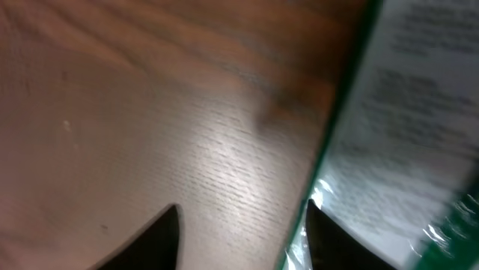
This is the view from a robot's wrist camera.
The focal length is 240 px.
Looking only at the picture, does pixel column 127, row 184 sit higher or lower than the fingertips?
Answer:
Higher
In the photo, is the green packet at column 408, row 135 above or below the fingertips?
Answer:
Above
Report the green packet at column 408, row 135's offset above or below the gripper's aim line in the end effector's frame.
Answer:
Up 2.5cm
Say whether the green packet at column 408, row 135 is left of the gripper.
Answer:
No
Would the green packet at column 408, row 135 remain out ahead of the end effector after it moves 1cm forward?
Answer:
Yes
